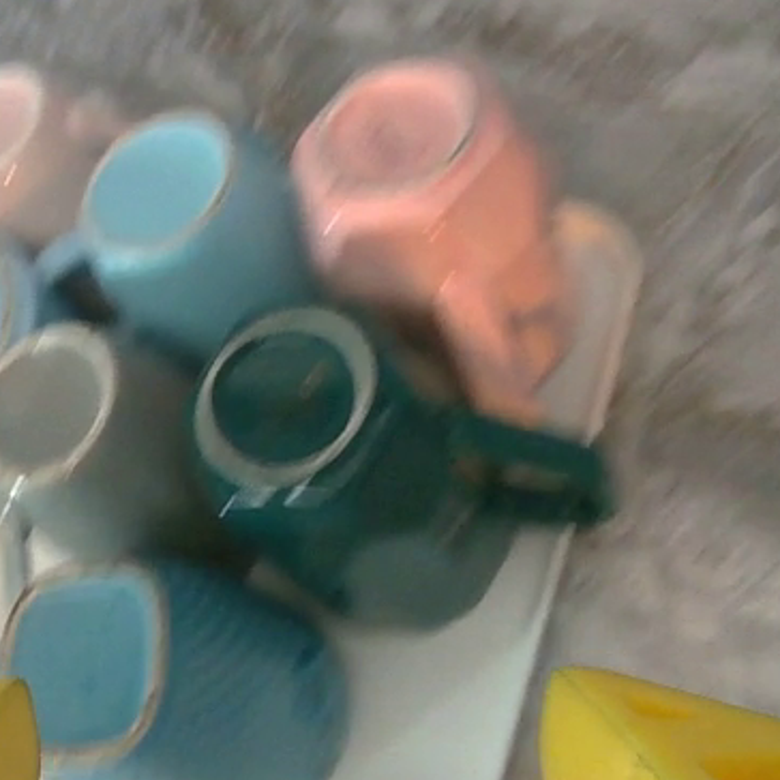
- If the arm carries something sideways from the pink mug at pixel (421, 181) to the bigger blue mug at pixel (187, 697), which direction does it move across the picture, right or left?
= left
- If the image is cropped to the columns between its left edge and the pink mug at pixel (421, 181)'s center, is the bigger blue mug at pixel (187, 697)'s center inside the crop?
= yes
